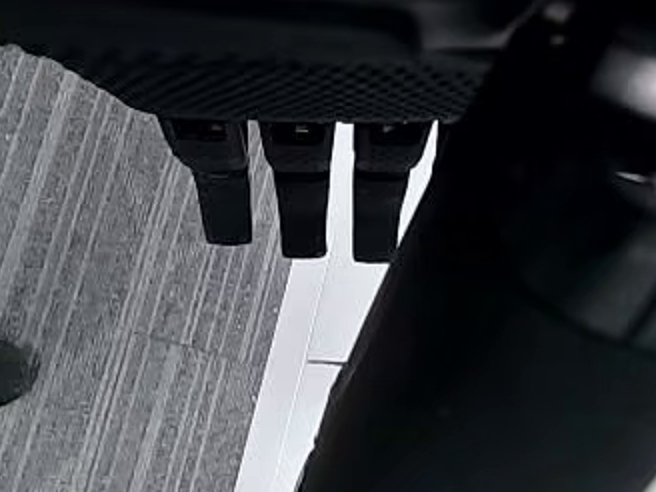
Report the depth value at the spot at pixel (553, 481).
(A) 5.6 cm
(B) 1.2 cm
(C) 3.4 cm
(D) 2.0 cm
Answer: (A)
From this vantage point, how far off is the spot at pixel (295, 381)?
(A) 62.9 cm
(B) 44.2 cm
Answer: (A)
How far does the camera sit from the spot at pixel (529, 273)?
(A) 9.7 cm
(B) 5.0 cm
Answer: (B)
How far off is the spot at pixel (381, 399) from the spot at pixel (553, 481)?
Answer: 1.8 cm
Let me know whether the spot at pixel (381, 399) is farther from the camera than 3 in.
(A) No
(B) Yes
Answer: (A)
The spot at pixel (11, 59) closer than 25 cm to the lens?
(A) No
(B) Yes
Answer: (A)
